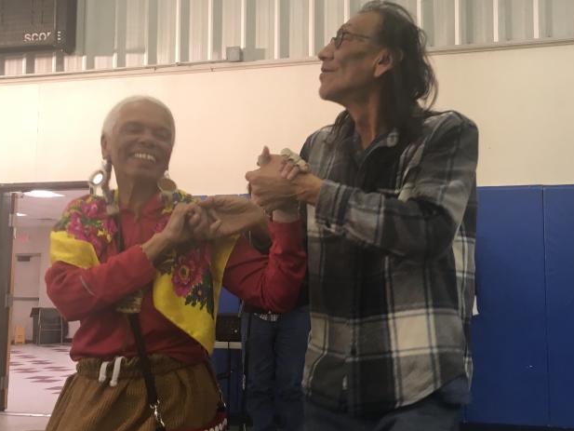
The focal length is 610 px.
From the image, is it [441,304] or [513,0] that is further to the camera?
[513,0]

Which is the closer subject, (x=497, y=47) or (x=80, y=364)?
(x=80, y=364)

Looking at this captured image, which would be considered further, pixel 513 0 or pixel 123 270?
pixel 513 0

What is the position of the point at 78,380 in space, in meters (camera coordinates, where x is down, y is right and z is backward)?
(0.31, -0.39, -1.20)

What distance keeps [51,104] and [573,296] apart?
4.50 meters

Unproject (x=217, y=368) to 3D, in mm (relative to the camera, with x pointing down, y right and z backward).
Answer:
(1147, -518, -4676)

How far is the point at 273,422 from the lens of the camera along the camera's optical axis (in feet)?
12.0

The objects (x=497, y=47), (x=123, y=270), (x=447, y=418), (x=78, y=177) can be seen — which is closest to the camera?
(x=447, y=418)

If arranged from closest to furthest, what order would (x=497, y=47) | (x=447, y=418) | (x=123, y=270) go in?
1. (x=447, y=418)
2. (x=123, y=270)
3. (x=497, y=47)

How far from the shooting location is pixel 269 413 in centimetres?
364

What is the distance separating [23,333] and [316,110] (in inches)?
400

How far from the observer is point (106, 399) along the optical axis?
1.14 m

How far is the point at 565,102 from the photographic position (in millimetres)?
4377

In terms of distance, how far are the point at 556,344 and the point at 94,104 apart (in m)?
4.15

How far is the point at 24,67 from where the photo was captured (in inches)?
221

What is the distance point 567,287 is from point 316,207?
3.70m

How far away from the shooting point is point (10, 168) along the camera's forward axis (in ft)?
18.2

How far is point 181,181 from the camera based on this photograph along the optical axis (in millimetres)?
5174

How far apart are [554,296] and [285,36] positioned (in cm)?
289

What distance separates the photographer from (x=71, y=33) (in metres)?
5.38

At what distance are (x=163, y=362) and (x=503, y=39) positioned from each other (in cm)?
415

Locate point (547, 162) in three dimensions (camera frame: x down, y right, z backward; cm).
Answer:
(-39, 190, -434)

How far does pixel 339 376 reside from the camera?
3.38 feet
